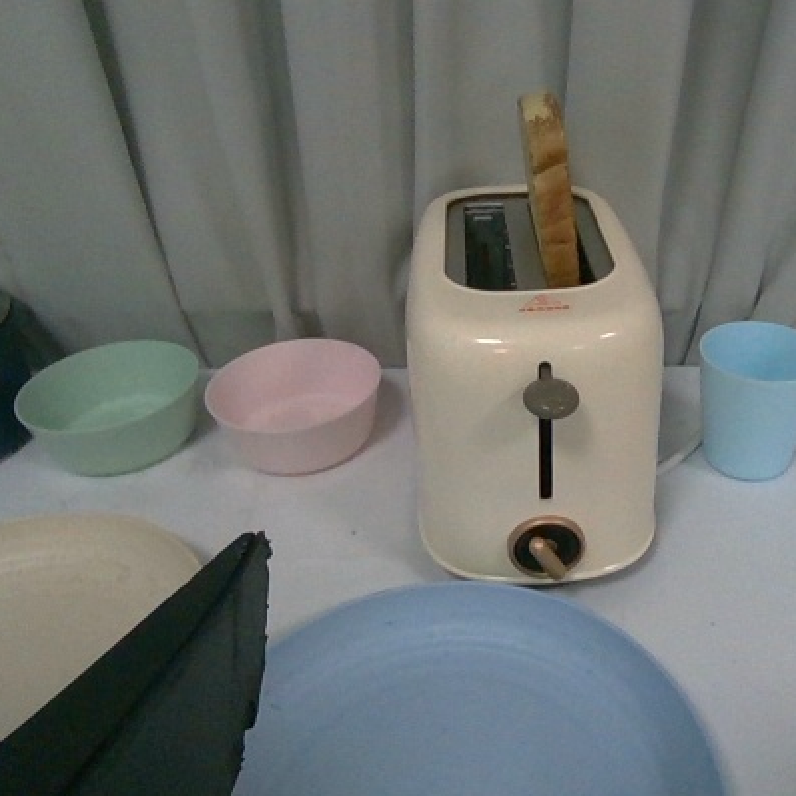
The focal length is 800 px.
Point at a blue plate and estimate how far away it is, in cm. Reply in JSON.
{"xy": [445, 703], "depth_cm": 36.9}
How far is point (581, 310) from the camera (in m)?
0.379
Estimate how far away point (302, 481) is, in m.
0.522
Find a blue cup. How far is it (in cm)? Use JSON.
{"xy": [743, 388], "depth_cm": 47.7}
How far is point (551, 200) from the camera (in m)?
0.419
